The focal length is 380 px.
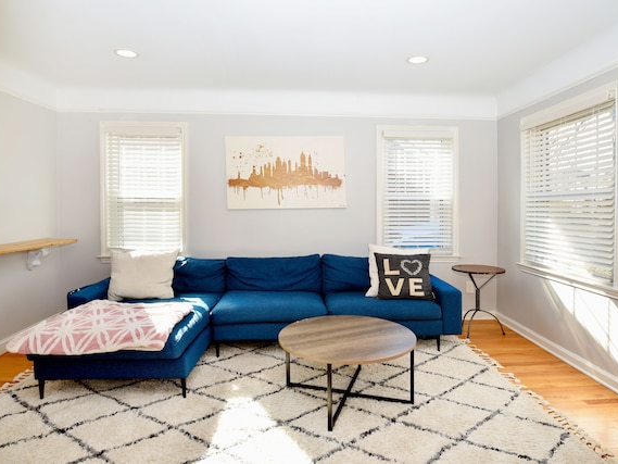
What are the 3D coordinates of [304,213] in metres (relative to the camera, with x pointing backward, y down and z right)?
(-4.03, -0.20, -0.04)

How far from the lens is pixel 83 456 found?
6.26ft

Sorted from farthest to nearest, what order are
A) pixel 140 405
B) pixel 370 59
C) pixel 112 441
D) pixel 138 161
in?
pixel 138 161
pixel 370 59
pixel 140 405
pixel 112 441

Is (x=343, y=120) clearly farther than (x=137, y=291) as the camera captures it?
Yes

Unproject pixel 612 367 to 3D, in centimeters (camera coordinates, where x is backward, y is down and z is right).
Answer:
(-260, 95, 213)

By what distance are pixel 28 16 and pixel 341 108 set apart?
2.64 meters

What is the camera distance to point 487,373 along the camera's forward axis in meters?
2.80

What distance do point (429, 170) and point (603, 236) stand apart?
1.77 meters

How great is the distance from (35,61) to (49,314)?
2.37 m

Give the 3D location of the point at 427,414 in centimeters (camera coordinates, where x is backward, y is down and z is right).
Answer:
(-224, 109, 71)

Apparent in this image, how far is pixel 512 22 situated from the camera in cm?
247

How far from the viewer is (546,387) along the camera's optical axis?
8.56ft

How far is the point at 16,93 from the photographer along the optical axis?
3364 mm

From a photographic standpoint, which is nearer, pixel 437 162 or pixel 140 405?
pixel 140 405

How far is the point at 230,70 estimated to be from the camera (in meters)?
3.35

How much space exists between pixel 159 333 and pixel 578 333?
3.11 metres

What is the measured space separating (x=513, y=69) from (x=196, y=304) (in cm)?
342

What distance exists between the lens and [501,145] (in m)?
4.03

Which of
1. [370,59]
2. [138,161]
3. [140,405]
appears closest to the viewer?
[140,405]

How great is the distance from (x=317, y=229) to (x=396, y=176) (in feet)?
3.41

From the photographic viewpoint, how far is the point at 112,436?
207 cm

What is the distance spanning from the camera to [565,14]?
2.37 meters
